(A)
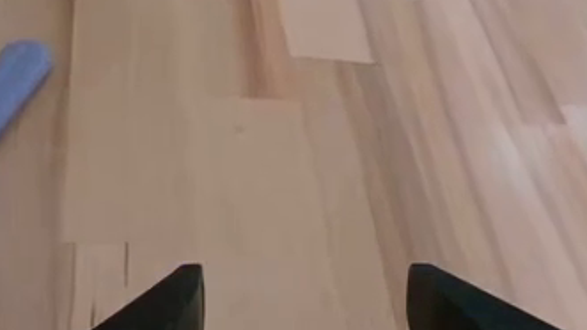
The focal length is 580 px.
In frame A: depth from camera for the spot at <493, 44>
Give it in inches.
12.0
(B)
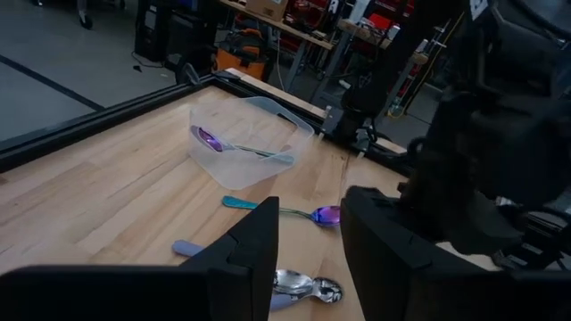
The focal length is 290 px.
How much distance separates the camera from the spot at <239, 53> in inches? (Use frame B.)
96.5
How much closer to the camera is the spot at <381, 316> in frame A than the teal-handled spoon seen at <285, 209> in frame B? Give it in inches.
10.0
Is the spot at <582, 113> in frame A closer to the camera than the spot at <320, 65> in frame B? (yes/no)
Yes.
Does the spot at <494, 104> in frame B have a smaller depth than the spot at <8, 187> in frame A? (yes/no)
No.
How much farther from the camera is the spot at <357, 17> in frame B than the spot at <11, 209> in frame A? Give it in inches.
81.8
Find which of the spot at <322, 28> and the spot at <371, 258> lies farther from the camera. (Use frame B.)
spot at <322, 28>
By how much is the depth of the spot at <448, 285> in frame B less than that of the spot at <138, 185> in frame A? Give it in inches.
6.0
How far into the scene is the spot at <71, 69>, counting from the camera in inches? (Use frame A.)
8.6
